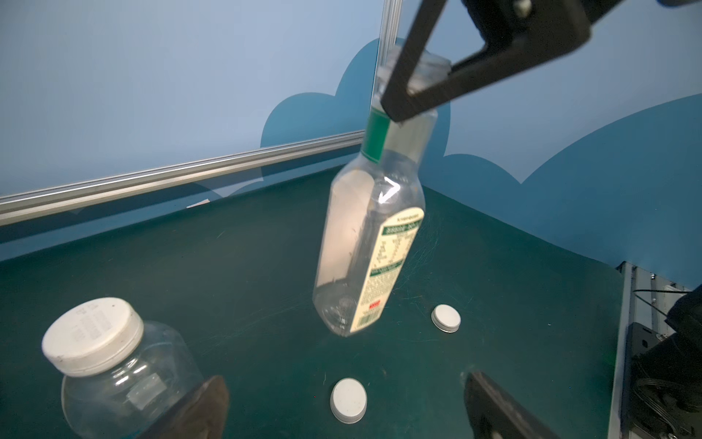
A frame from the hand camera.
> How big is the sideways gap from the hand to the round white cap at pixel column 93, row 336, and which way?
0.131 m left.
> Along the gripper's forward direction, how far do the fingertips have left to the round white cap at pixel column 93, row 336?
0.030 m.
